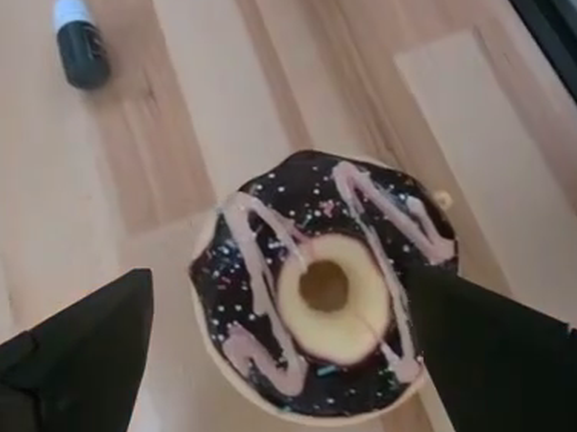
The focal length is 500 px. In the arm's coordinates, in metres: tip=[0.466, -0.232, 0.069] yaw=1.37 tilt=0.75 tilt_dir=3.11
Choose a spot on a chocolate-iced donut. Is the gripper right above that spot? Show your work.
Chocolate-iced donut: pixel (319, 290)
Going straight down, the gripper lands at: (298, 313)
Gap right in the image ≈ 0.007 m
Gap up in the image ≈ 0.007 m
Image right, in the arm's axes = (cos(yaw), sin(yaw)) = (cos(1.37), sin(1.37)) = (0.199, 0.980)
Image up, in the arm's axes = (-sin(yaw), cos(yaw)) = (-0.980, 0.199)
Move = gap right × image right + gap up × image up = 0.007 × (0.199, 0.980) + 0.007 × (-0.980, 0.199) = (-0.005, 0.008) m
Goal = tip + move = (0.466, -0.232) + (-0.005, 0.008) = (0.461, -0.224) m
Distance to move = √((-0.005)² + 0.008²) = 0.009 m
Lined up (within 0.02 m)? 0.009 < 0.02, so yes
